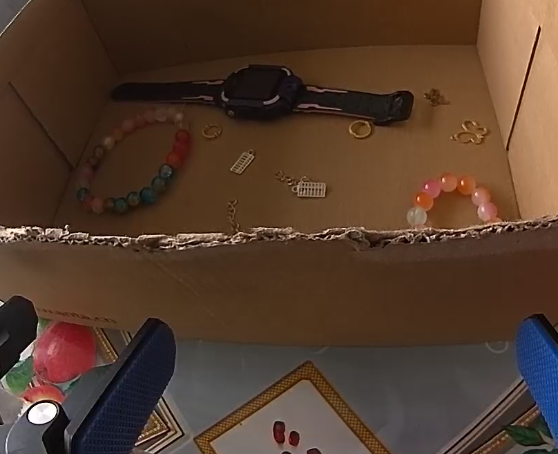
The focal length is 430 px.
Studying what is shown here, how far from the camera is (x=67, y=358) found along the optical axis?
8.51 inches

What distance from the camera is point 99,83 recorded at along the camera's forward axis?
313 millimetres

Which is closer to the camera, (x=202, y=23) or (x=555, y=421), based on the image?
(x=555, y=421)

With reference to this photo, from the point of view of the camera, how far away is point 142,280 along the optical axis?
0.127 metres

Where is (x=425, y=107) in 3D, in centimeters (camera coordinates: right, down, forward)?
(9.0, -7.4, 24.6)

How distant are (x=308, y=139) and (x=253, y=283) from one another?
153 mm

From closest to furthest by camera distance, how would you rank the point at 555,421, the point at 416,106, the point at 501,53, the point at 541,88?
the point at 555,421, the point at 541,88, the point at 501,53, the point at 416,106

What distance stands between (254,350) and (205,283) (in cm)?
8.6

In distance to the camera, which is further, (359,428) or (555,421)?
(359,428)

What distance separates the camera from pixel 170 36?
11.81 inches

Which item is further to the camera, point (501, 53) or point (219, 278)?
point (501, 53)

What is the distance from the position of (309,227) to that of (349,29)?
0.153 meters

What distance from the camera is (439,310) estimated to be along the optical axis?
0.421 ft

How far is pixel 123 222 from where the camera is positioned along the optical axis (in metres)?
0.253

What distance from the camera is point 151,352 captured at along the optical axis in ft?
0.330

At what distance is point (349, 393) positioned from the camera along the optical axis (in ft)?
0.580

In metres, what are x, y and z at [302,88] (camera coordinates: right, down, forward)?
(0.014, -0.089, 0.266)

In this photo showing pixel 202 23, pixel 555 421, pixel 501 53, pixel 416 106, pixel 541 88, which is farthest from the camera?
pixel 202 23

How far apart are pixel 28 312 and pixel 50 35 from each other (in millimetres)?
206

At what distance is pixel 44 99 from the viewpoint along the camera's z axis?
0.253m

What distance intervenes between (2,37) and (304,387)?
265 millimetres

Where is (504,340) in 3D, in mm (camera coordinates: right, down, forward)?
(98, 52, 166)

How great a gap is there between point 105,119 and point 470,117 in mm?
268
